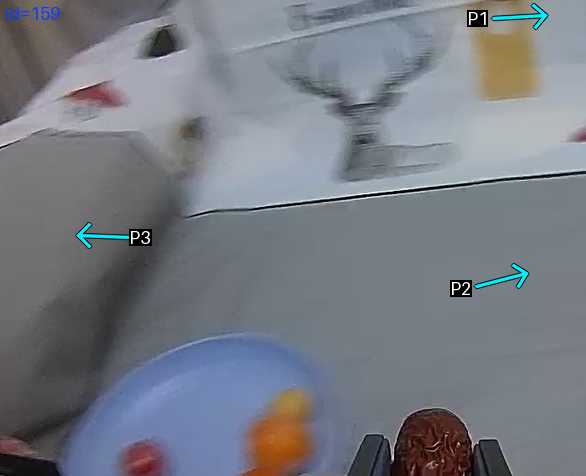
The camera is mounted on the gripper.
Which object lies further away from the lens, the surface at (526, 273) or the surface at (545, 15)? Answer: The surface at (545, 15).
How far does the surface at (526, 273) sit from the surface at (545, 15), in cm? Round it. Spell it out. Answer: Thirty-one centimetres.
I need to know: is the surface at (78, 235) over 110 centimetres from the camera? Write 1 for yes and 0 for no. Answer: 0
